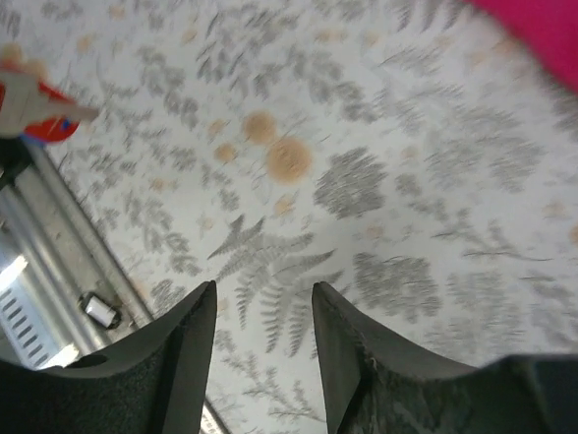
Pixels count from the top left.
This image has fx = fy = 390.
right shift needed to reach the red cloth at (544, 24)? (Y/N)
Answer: Y
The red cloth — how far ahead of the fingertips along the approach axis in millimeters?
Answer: 235 mm
